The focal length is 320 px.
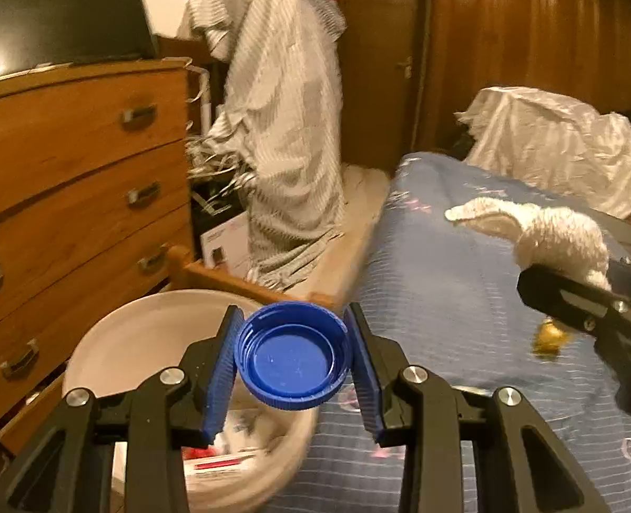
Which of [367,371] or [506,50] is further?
[506,50]

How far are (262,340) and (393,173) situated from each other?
2.599m

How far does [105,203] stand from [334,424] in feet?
1.919

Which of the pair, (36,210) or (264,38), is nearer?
(36,210)

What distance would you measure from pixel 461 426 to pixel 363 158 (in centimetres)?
266.5

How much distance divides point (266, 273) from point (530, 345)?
0.990 m

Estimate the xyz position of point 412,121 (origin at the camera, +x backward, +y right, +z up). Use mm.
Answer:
(-2348, 786, 1062)

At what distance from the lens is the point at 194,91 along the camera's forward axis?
1101mm

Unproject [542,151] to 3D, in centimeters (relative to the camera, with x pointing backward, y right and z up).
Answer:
(-128.2, 116.1, 50.7)

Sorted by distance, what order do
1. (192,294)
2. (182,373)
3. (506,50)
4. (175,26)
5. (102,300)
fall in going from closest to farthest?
(182,373) < (192,294) < (102,300) < (175,26) < (506,50)

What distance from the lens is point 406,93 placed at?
7.395 ft

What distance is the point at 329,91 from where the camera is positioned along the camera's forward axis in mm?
1635

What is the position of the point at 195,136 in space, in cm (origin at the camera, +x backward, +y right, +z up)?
(-109.1, -44.4, 44.7)

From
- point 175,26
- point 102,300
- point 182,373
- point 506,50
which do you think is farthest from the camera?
point 506,50

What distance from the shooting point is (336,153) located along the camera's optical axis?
1628 mm

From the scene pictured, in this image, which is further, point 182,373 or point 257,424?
point 257,424

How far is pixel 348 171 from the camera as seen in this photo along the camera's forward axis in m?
2.442

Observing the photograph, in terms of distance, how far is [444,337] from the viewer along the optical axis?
1.252 feet

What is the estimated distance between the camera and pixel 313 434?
0.254 meters

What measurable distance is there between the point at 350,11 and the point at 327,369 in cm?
276.3

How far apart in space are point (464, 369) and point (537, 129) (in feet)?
4.977

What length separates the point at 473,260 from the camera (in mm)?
552

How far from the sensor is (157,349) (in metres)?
0.346
